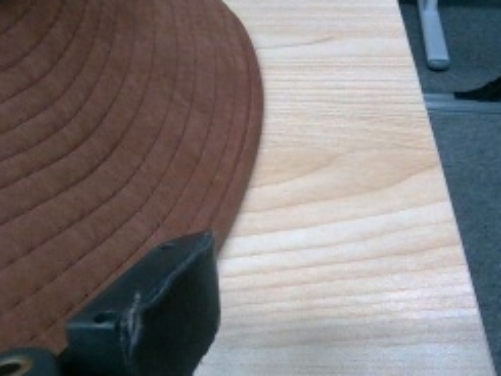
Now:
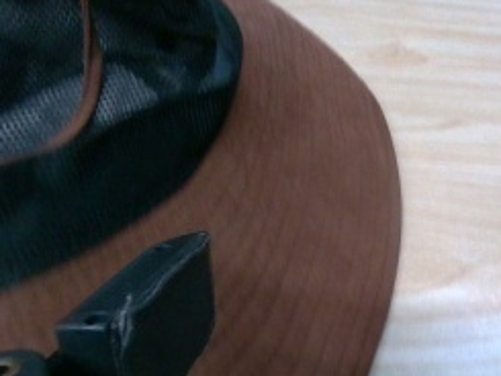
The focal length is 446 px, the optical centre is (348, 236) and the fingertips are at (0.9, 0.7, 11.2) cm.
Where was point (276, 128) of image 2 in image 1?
[106, 26]
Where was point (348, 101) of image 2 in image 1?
[203, 13]
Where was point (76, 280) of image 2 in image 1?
out of view
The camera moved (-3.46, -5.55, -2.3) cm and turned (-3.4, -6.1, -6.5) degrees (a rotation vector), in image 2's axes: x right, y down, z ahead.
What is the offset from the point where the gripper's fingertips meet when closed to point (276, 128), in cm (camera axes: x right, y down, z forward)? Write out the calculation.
Match in image 1: (106, 26)
Lens distortion: small
With the camera's turn undone = (106, 26) rotated by (3.4, 6.1, 6.5) degrees = (184, -20)
Shift in y = -20 - 128 = -148 px
Pixels from centre = -20 - 236 = -256 px
Depth = (focal length · move down - pixels from centre · move ahead) / shift = (446 · (-5.55) - (-256) · (-2.3)) / (-148) = (-2475.3 - 588.8) / (-148) = -3064.1 / (-148) = 20.7 cm
Right of the camera = (x - centre x) · depth / focal length = (276 - 348) · 20.7 / 446 = -3.3 cm
Down from the camera = (y - centre y) · depth / focal length = (128 - 236) · 20.7 / 446 = -5.0 cm
Offset = (right, down, depth) - fingertips = (-3.3, -5.0, 20.7) - (0.9, 0.7, 11.2) = (-4.2, -5.7, 9.5) cm
If I closed now, would that point be between the fingertips? no
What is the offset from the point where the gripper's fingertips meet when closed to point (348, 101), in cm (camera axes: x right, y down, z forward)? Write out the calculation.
Match in image 1: (203, 13)
Lens distortion: small
With the camera's turn undone = (203, 13) rotated by (3.4, 6.1, 6.5) degrees = (278, -27)
Shift in y = -27 - 101 = -128 px
Pixels from centre = -27 - 236 = -263 px
Depth = (focal length · move down - pixels from centre · move ahead) / shift = (446 · (-5.55) - (-263) · (-2.3)) / (-128) = (-2475.3 - 604.9) / (-128) = -3080.2 / (-128) = 24.1 cm
Right of the camera = (x - centre x) · depth / focal length = (348 - 348) · 24.1 / 446 = 0.0 cm
Down from the camera = (y - centre y) · depth / focal length = (101 - 236) · 24.1 / 446 = -7.3 cm
Offset = (right, down, depth) - fingertips = (0.0, -7.3, 24.1) - (0.9, 0.7, 11.2) = (-0.9, -8.0, 12.9) cm
If I closed now, would that point be between the fingertips? no
